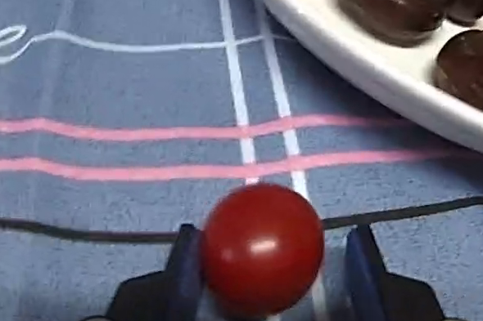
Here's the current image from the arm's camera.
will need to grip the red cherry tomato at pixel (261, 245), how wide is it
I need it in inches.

1.1 inches or so.

